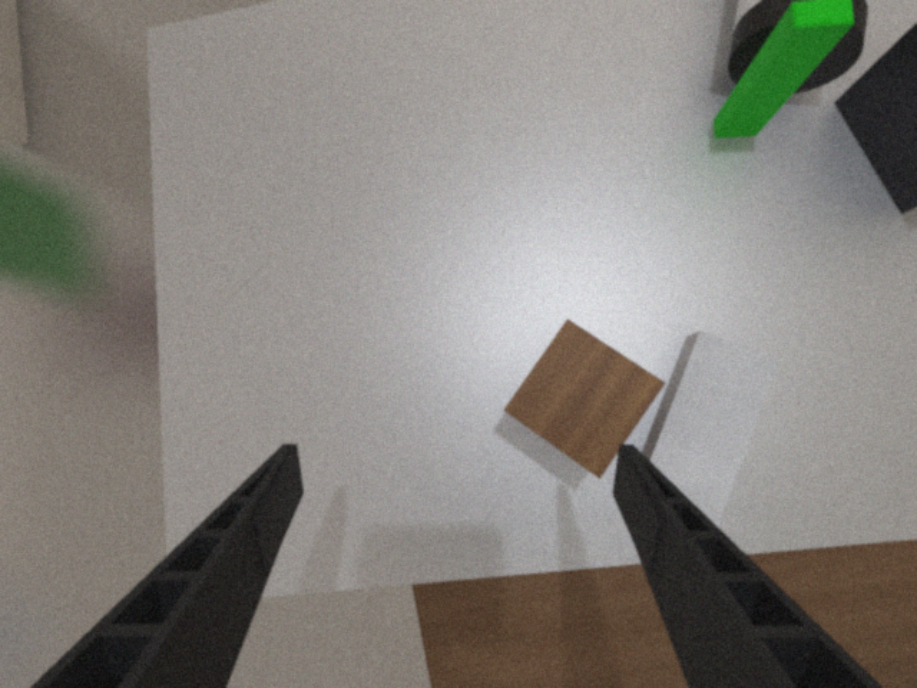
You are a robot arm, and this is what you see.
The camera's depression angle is 80 deg.
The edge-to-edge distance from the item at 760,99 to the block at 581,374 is 12.6 centimeters.
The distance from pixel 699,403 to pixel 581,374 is 6.1 centimeters.
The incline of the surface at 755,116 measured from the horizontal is 90 deg.
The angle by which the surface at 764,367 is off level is 0 deg.
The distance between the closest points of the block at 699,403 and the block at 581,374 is 1.2 centimeters.
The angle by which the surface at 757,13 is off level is 59 deg.
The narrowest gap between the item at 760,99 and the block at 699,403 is 10.2 centimeters.
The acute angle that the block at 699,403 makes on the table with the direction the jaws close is 67 deg.
